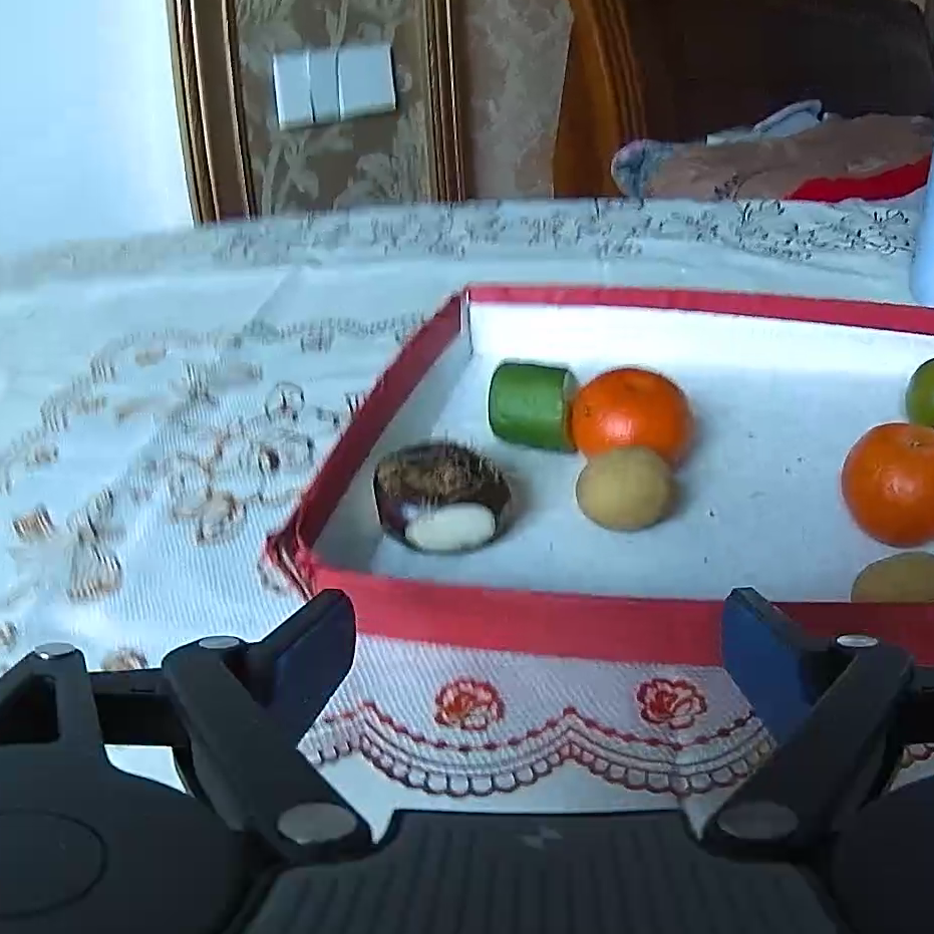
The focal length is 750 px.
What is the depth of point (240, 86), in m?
0.807
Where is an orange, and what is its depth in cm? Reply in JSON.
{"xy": [906, 481], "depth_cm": 21.7}
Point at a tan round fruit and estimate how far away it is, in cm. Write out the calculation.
Location: (627, 485)
Edge pixels: (576, 489), (675, 489)
Span in the image = 675 - 576 = 99 px
Actual span ~ 3.2 cm
Depth = focal length * actual span / span in the image = 750 * 3.2 / 99 = 24.2 cm
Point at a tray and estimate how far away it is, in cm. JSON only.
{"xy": [784, 381], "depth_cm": 32.9}
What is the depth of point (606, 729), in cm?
18.0
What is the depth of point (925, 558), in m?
0.188
